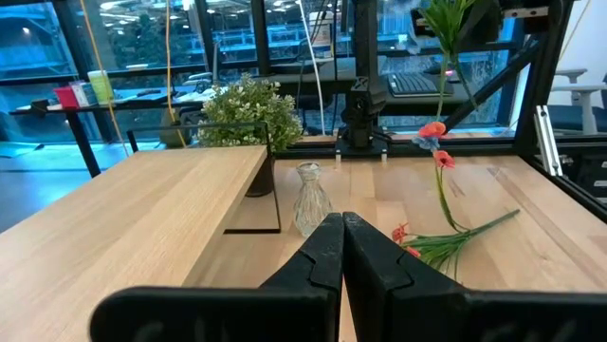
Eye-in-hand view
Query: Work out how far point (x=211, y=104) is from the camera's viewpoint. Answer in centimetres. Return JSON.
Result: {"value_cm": 51.5}
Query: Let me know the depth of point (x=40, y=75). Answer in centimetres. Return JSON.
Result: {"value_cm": 312.5}
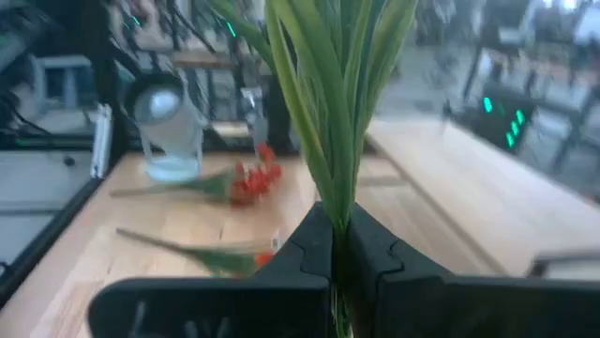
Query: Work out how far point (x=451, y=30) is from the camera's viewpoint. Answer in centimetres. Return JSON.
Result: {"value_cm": 333.1}
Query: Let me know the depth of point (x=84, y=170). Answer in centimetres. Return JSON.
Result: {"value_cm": 58.6}
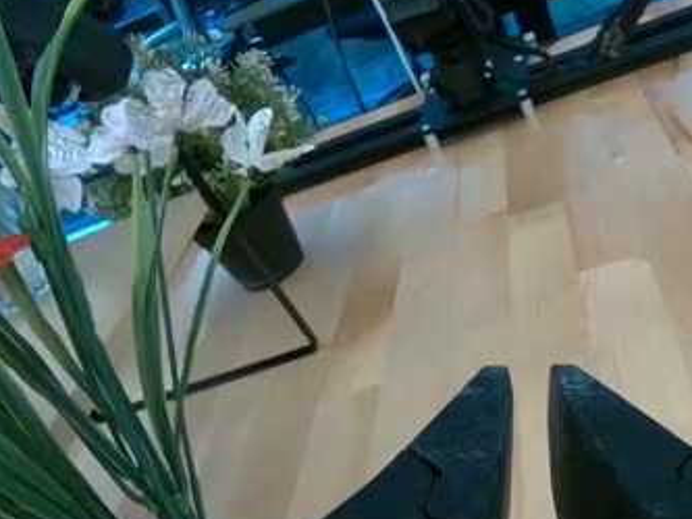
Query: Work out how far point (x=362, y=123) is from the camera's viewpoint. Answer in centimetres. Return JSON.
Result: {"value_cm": 83.8}
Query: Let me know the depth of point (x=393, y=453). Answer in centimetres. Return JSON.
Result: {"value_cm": 39.7}
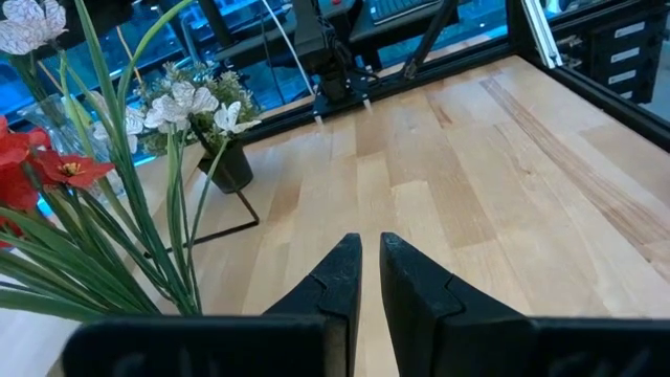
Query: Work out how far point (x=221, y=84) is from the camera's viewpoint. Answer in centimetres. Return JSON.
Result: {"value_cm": 52.7}
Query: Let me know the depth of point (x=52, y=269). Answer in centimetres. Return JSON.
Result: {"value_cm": 17.5}
